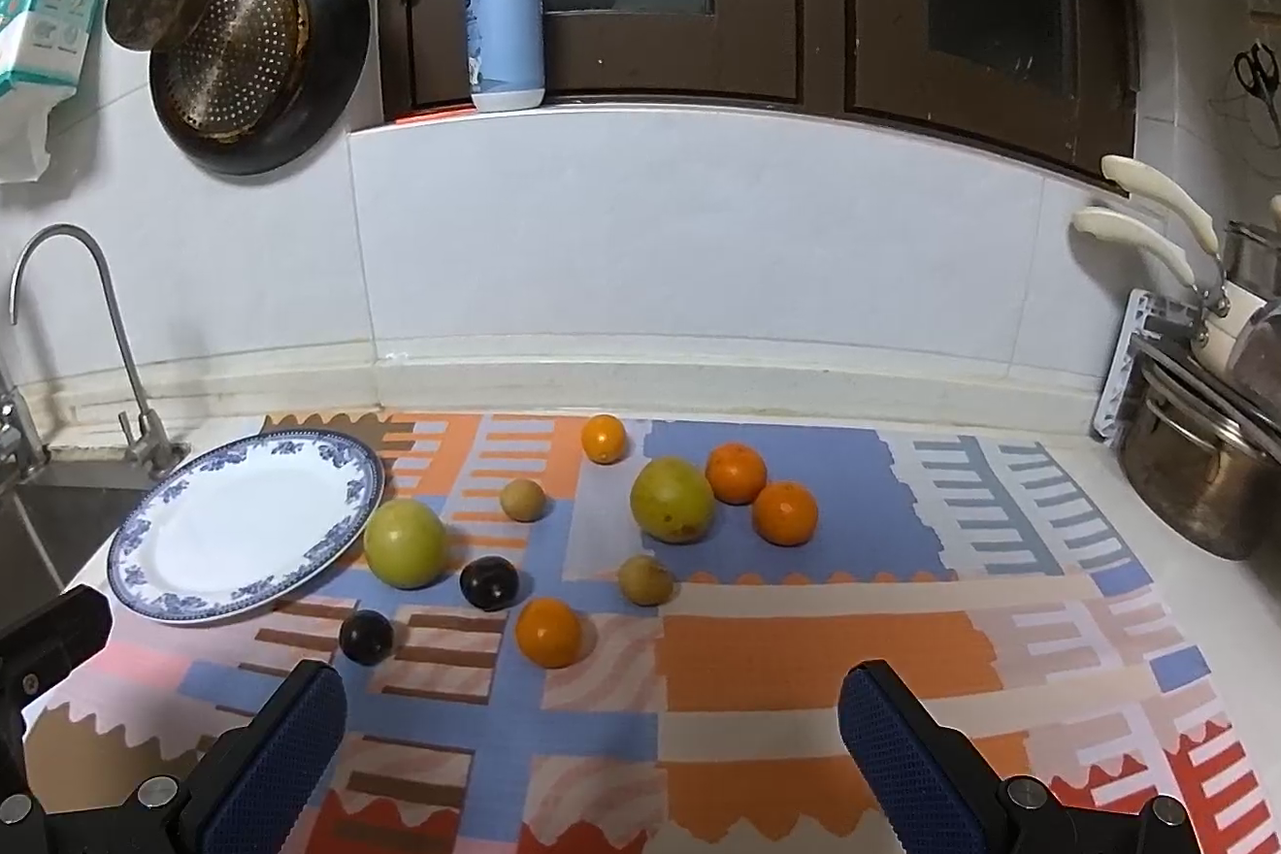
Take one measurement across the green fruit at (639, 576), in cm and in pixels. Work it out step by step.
Actual size: about 3.0 cm
Opposite edges: (624, 561), (665, 602)
Size in pixels = sqrt((665 - 624)^2 + (602 - 561)^2) = 58 px
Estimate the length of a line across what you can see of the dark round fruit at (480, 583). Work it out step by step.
Actual size: about 3.1 cm
Opposite edges: (459, 583), (518, 583)
Size in pixels = 518 - 459 = 59 px
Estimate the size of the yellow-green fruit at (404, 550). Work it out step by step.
Actual size: about 4.9 cm
Opposite edges: (404, 499), (404, 588)
Size in pixels = 588 - 499 = 89 px
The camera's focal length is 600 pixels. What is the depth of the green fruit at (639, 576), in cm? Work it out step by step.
Distance from the camera = focal length * actual size / size in pixels = 600 * 3.0 / 58 = 31.0 cm
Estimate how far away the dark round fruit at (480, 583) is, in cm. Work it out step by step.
Distance from the camera = focal length * actual size / size in pixels = 600 * 3.1 / 59 = 31.5 cm
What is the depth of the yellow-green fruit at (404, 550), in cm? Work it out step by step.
Distance from the camera = focal length * actual size / size in pixels = 600 * 4.9 / 89 = 33.0 cm
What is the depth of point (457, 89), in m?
0.43
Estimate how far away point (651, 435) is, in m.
0.46
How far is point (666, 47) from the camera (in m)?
0.40
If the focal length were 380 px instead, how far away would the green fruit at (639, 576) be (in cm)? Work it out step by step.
Distance from the camera = focal length * actual size / size in pixels = 380 * 3.0 / 58 = 19.7 cm
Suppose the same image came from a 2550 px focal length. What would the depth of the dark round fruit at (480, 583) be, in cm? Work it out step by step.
Distance from the camera = focal length * actual size / size in pixels = 2550 * 3.1 / 59 = 134.0 cm
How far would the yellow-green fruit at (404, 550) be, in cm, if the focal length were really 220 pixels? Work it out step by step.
Distance from the camera = focal length * actual size / size in pixels = 220 * 4.9 / 89 = 12.1 cm
